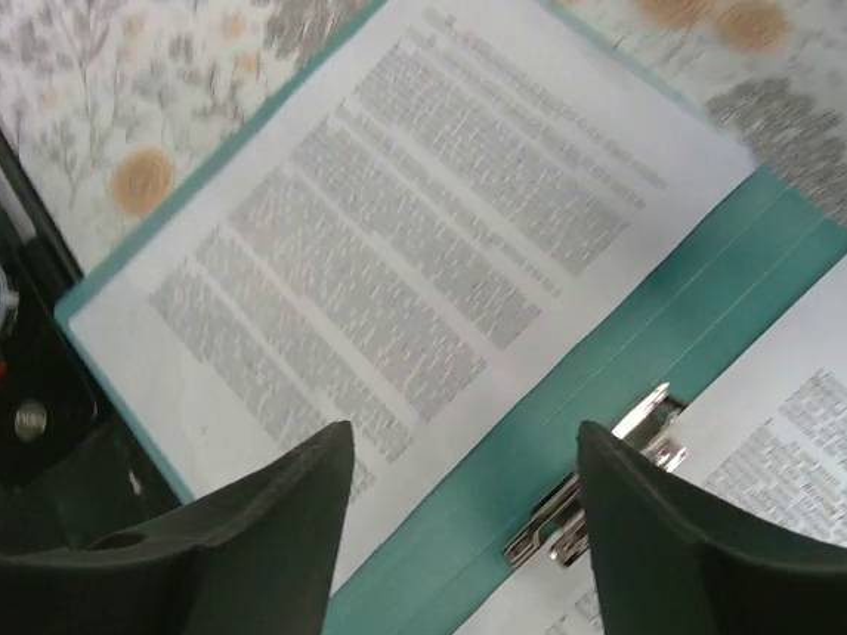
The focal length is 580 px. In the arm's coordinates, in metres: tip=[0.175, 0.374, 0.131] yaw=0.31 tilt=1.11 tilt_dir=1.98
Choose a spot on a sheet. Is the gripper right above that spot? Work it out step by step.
Sheet: pixel (815, 434)
Where the gripper would land: (516, 462)
Offset right in the picture ≈ 0.124 m
Offset up in the picture ≈ 0.010 m
Picture right, in the arm's axes = (cos(yaw), sin(yaw)) = (cos(0.31), sin(0.31)) = (0.952, 0.305)
Picture up, in the arm's axes = (-sin(yaw), cos(yaw)) = (-0.305, 0.952)
Move = offset right × picture right + offset up × picture up = 0.124 × (0.952, 0.305) + 0.010 × (-0.305, 0.952) = (0.115, 0.047) m
Target = tip + move = (0.175, 0.374) + (0.115, 0.047) = (0.290, 0.421) m
Distance to move = √(0.115² + 0.047²) = 0.124 m
Lined up (within 0.02 m)? 0.124 ≥ 0.02, so no
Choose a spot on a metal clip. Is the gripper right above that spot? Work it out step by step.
Metal clip: pixel (559, 516)
Where the gripper would land: (516, 462)
Offset right in the picture ≈ 0.018 m
Offset up in the picture ≈ -0.023 m
Picture right, in the arm's axes = (cos(yaw), sin(yaw)) = (cos(0.31), sin(0.31)) = (0.952, 0.305)
Picture up, in the arm's axes = (-sin(yaw), cos(yaw)) = (-0.305, 0.952)
Move = offset right × picture right + offset up × picture up = 0.018 × (0.952, 0.305) + (-0.023) × (-0.305, 0.952) = (0.024, -0.016) m
Target = tip + move = (0.175, 0.374) + (0.024, -0.016) = (0.199, 0.358) m
Distance to move = √(0.024² + (-0.016)²) = 0.029 m
Lined up (within 0.02 m)? 0.029 ≥ 0.02, so no
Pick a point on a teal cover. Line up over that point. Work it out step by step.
Teal cover: pixel (766, 244)
Where the gripper would land: (516, 462)
Offset right in the picture ≈ 0.113 m
Offset up in the picture ≈ 0.095 m
Picture right, in the arm's axes = (cos(yaw), sin(yaw)) = (cos(0.31), sin(0.31)) = (0.952, 0.305)
Picture up, in the arm's axes = (-sin(yaw), cos(yaw)) = (-0.305, 0.952)
Move = offset right × picture right + offset up × picture up = 0.113 × (0.952, 0.305) + 0.095 × (-0.305, 0.952) = (0.079, 0.125) m
Target = tip + move = (0.175, 0.374) + (0.079, 0.125) = (0.254, 0.499) m
Distance to move = √(0.079² + 0.125²) = 0.148 m
Lined up before moving (within 0.02 m)? 0.148 ≥ 0.02, so no
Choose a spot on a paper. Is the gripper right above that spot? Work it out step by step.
Paper: pixel (470, 183)
Where the gripper would land: (516, 462)
Offset right in the picture ≈ -0.020 m
Offset up in the picture ≈ 0.137 m
Picture right, in the arm's axes = (cos(yaw), sin(yaw)) = (cos(0.31), sin(0.31)) = (0.952, 0.305)
Picture up, in the arm's axes = (-sin(yaw), cos(yaw)) = (-0.305, 0.952)
Move = offset right × picture right + offset up × picture up = -0.020 × (0.952, 0.305) + 0.137 × (-0.305, 0.952) = (-0.061, 0.124) m
Target = tip + move = (0.175, 0.374) + (-0.061, 0.124) = (0.114, 0.498) m
Distance to move = √((-0.061)² + 0.124²) = 0.138 m
Lined up (within 0.02 m)? 0.138 ≥ 0.02, so no
